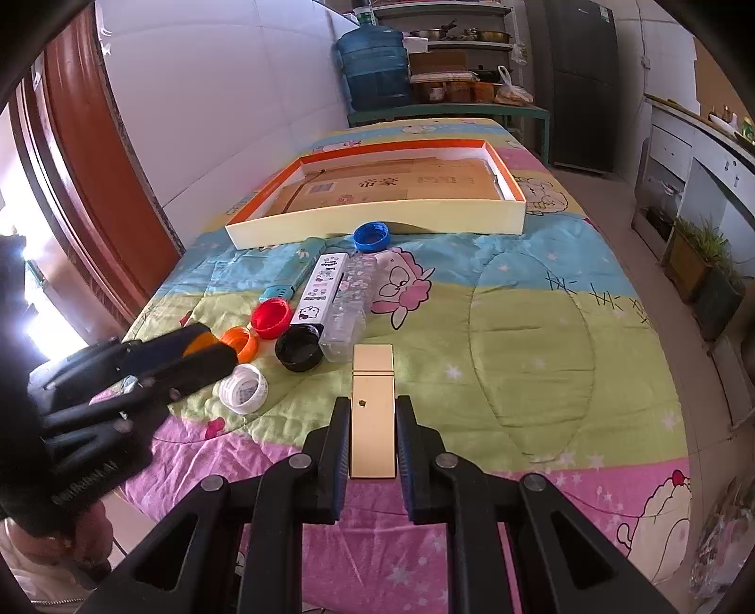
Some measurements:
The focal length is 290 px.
If air were blown at the white cap seen at x=244, y=388 from the photo's middle outward, which way would the white cap seen at x=244, y=388 be pushed, right or left? Return JSON.
=> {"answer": "left"}
Would the white cap seen at x=244, y=388 have to move rightward in the picture to reach its centre? Return JSON.
=> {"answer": "yes"}
Between the small orange cap seen at x=241, y=343 and the image centre, which has the larger pixel x-coordinate, the object or the centre? Return JSON.
=> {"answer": "the centre"}
If the photo were rotated a quarter turn counterclockwise, would the small orange cap seen at x=241, y=343 end up nearer the top or bottom? Return JSON.
=> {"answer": "bottom"}
